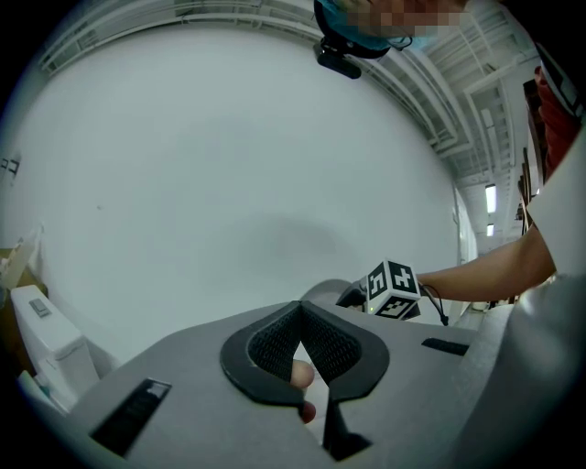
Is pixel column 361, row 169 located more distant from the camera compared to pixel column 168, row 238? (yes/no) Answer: Yes.
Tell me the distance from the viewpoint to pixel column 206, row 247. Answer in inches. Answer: 11.4 in.
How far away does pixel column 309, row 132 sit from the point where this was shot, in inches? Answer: 16.4 in.
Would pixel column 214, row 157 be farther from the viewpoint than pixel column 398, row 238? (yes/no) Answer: No.
